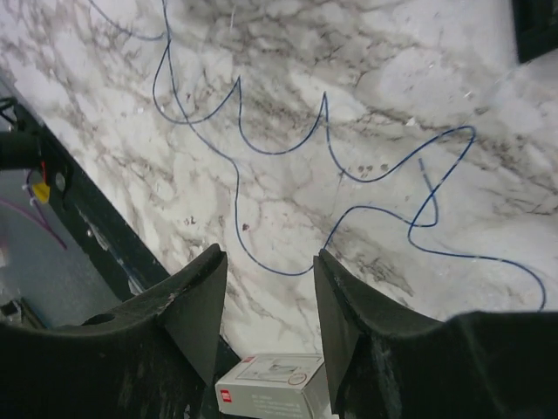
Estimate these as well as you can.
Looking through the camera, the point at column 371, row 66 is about 0.254 meters away.
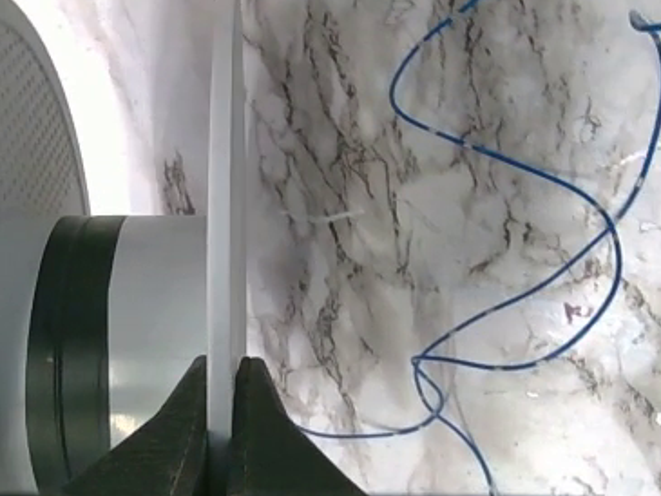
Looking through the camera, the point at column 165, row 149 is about 0.307 meters away.
